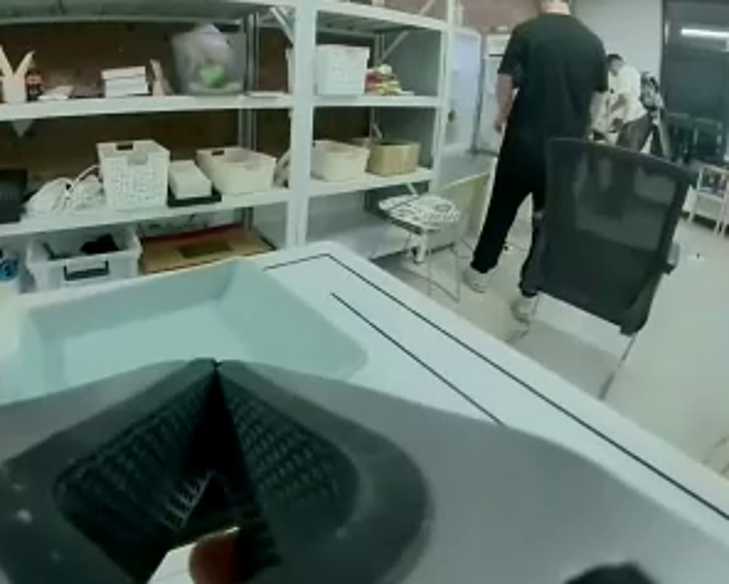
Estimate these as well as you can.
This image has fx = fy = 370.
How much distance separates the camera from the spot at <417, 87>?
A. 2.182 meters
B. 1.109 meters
A.
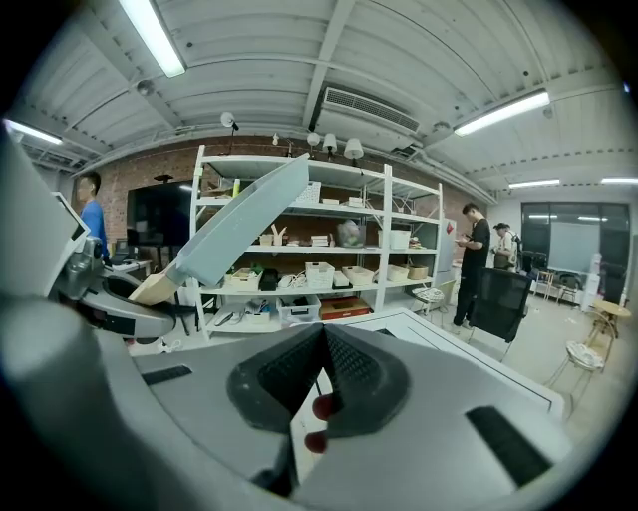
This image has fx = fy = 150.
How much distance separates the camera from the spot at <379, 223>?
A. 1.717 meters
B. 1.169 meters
A.
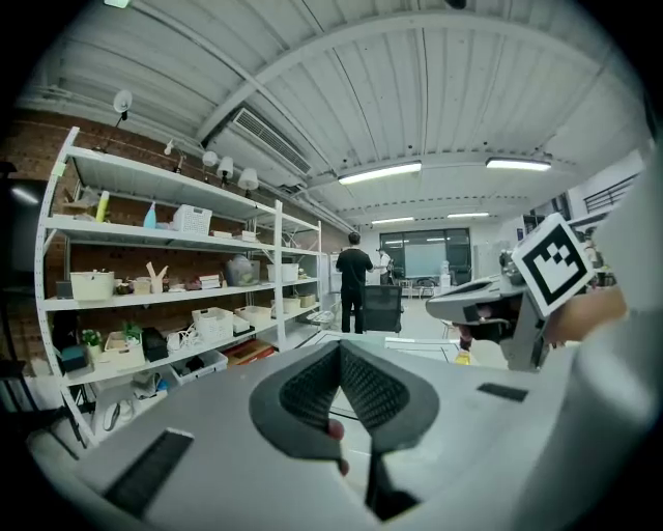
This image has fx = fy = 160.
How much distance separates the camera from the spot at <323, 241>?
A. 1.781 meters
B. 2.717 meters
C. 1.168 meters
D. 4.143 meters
D.
